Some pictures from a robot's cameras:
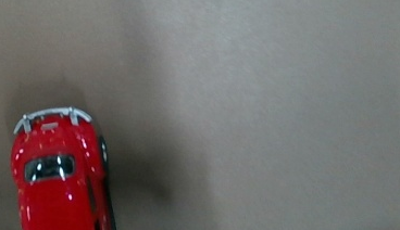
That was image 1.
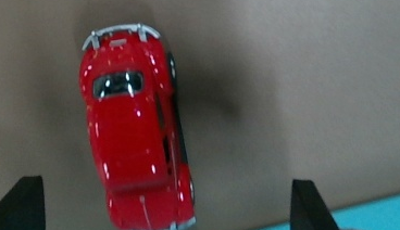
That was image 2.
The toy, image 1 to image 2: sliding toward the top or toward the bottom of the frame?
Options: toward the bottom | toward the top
toward the top

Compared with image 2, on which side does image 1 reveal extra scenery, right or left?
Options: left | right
right

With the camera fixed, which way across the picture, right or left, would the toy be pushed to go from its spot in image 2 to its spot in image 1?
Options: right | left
left

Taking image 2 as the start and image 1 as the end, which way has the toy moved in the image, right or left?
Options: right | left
left

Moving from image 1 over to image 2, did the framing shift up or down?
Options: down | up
down

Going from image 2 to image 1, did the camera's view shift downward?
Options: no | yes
no

